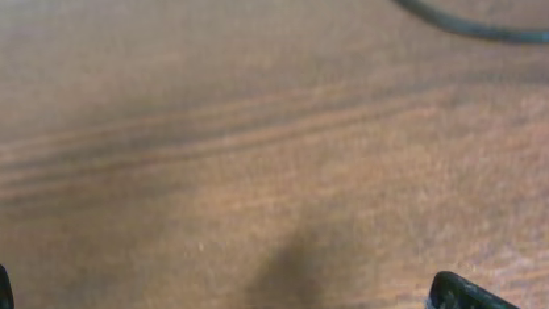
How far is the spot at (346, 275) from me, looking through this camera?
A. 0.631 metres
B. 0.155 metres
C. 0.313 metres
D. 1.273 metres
B

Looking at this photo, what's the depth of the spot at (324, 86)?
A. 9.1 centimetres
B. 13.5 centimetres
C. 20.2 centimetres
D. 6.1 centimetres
C

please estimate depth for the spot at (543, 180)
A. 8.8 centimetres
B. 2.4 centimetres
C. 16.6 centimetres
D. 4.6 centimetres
C

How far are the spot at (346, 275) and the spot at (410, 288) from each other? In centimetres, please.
2.1 centimetres

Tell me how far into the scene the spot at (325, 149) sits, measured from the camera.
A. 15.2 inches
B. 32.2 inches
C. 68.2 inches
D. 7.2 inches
D

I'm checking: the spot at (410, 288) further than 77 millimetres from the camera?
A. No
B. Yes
B

